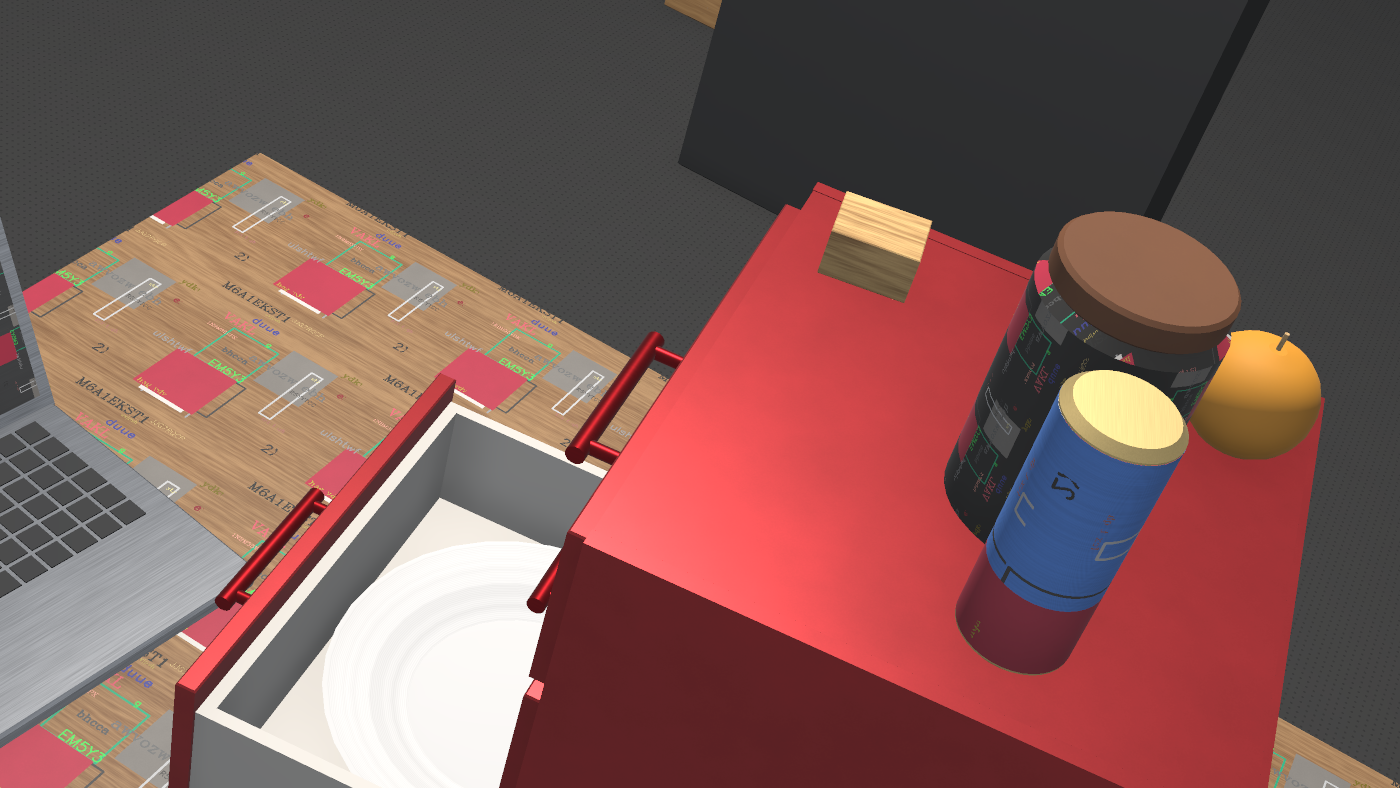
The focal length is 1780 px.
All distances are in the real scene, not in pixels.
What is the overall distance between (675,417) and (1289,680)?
5.537 ft

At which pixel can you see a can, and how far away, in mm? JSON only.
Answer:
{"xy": [1070, 520], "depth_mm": 698}

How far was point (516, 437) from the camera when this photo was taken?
117.5 centimetres

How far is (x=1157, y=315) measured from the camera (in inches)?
28.39

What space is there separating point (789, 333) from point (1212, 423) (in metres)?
0.214

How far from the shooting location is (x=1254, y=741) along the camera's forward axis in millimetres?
762

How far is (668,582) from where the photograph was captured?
2.466 feet

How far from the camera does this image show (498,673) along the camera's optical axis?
1122 millimetres

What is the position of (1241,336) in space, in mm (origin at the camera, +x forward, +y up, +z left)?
(890, 29, -271)

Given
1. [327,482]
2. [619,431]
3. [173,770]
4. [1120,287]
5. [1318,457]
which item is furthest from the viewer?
[1318,457]

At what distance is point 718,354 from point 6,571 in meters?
0.506

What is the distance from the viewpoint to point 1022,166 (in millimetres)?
2558

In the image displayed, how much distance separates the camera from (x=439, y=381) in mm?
1170

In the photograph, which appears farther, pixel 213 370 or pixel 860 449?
pixel 213 370

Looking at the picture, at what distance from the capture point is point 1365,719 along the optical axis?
7.445 ft

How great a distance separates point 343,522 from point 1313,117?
2896 mm

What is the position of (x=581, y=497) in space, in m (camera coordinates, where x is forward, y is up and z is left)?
(1.182, -0.069, 0.079)

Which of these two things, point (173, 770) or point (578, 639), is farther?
point (173, 770)
